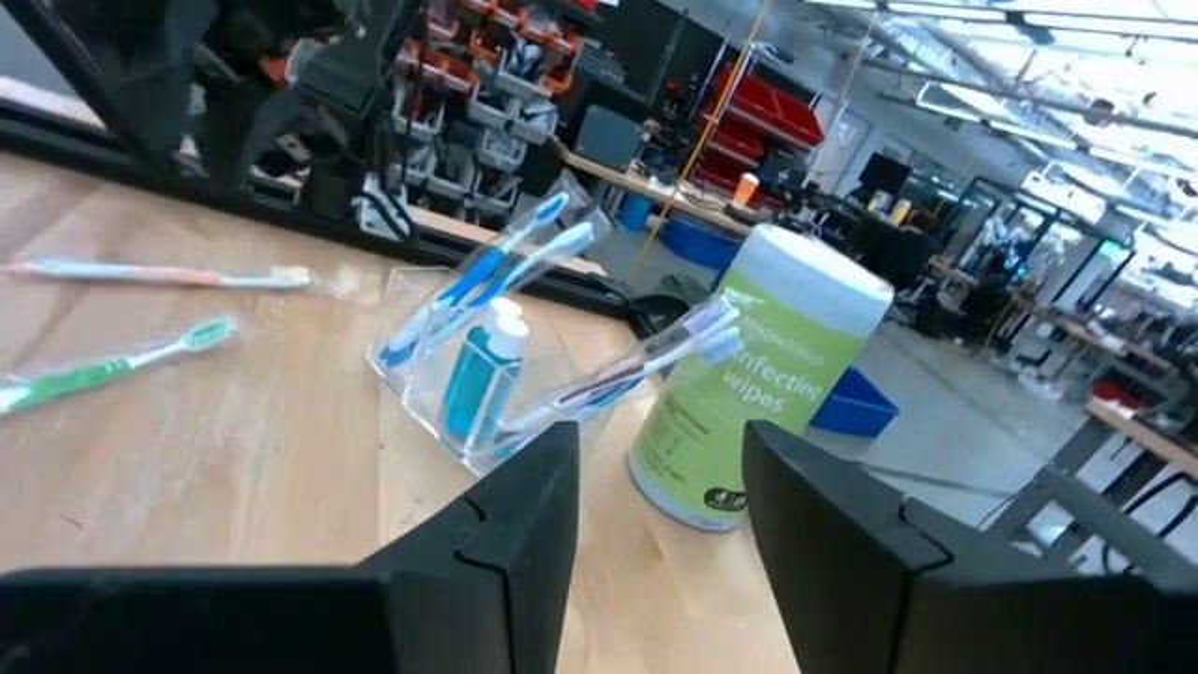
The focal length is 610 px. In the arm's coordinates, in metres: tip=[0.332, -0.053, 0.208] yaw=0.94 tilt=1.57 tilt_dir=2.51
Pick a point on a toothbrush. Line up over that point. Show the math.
Toothbrush: at (57, 384)
Where the gripper would land: below the picture
Error right in the picture ~ -0.244 m
Error up in the picture ~ 0.190 m
Picture right, in the arm's axes = (cos(yaw), sin(yaw)) = (cos(0.94), sin(0.94)) = (0.590, 0.808)
Picture up, in the arm's axes = (-sin(yaw), cos(yaw)) = (-0.808, 0.590)
Move = error right * picture right + error up * picture up = -0.244 * (0.590, 0.808) + 0.190 * (-0.808, 0.590) = (-0.297, -0.085) m
Goal = tip + move = (0.332, -0.053) + (-0.297, -0.085) = (0.035, -0.138) m
Length of the move = sqrt((-0.297)**2 + (-0.085)**2) = 0.309 m
Lined up to begin with (within 0.02 m)? 0.309 >= 0.02, so no
